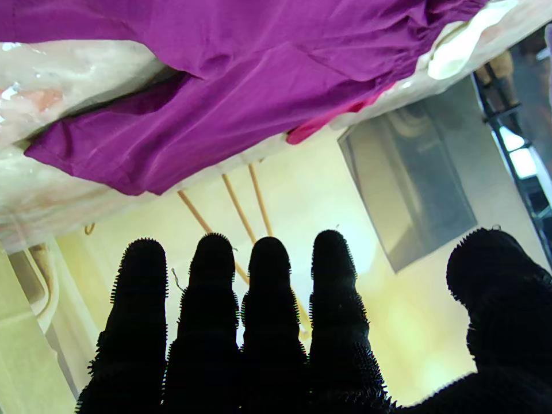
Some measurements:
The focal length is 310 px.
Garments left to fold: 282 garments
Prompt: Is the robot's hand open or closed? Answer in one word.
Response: Open

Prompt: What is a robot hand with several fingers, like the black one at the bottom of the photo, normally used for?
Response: It is normally used for grasping and holding objects.

Prompt: From where the camera stands, is the point at (395, 166) or the point at (84, 132) closer?
Response: the point at (84, 132)

Prompt: How far from the camera would you say the point at (417, 186) is? (in mm)
Response: 859 millimeters

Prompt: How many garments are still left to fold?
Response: There are 282 garments left to fold.

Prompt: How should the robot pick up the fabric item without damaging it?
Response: Pinch it gently and lift slowly.

Prompt: What's the depth of the point at (539, 167) in this frame? (in mm)
Response: 1294 millimeters

Prompt: Estimate the distance from the camera to the spot at (232, 92). (in mm)
Response: 285 millimeters

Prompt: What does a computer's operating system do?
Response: It manages the computer's hardware and lets other programs run on it.

